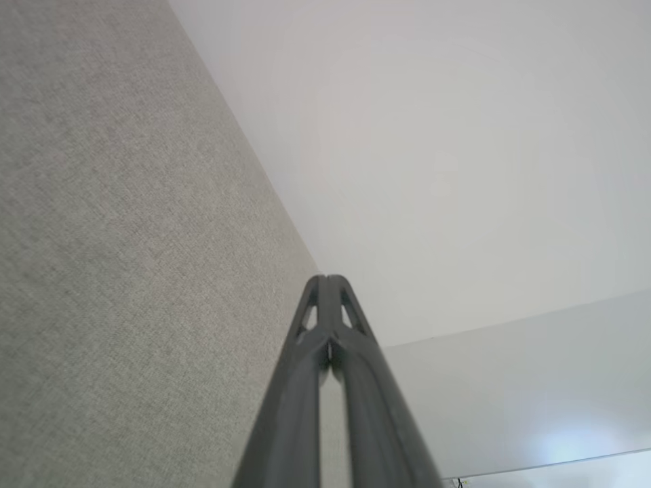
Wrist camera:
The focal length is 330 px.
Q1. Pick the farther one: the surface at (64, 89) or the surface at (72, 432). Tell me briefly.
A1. The surface at (64, 89) is further.

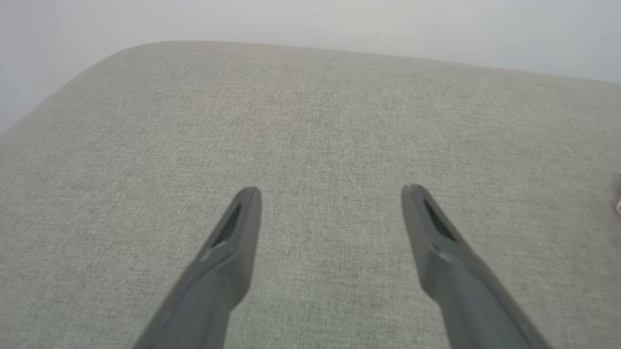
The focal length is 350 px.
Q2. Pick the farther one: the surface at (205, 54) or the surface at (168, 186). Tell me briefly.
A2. The surface at (205, 54) is further.

